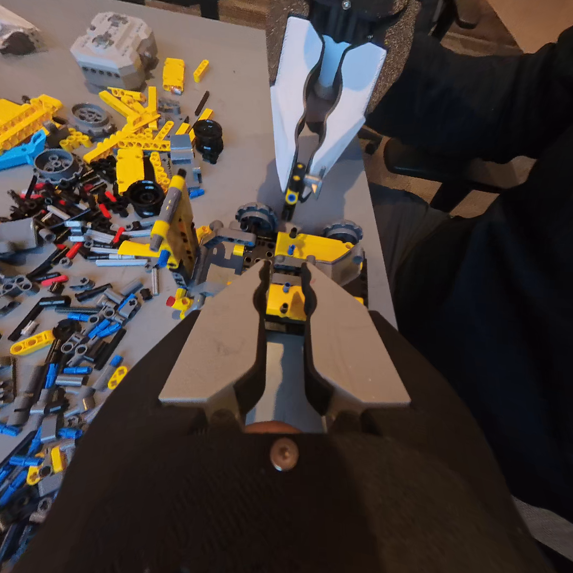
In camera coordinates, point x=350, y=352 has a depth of 8 centimetres.
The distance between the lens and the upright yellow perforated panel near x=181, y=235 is 15 centimetres.
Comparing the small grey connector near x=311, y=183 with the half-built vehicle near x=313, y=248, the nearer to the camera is the small grey connector.
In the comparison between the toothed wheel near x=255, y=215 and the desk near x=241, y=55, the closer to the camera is the toothed wheel.
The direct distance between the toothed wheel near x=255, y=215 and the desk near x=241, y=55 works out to 32 centimetres.
